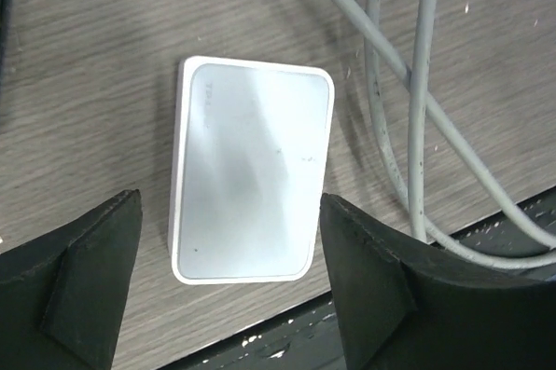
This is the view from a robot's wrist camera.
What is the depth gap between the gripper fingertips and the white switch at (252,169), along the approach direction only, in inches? 1.1
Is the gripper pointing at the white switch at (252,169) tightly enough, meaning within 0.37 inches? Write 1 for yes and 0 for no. 0
